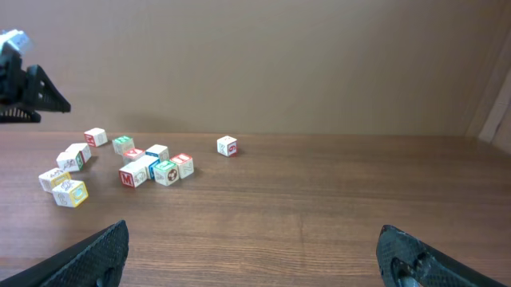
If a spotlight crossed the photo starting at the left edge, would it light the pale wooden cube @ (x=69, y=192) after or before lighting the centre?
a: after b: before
b
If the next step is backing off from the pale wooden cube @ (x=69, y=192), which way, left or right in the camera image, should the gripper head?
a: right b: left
a
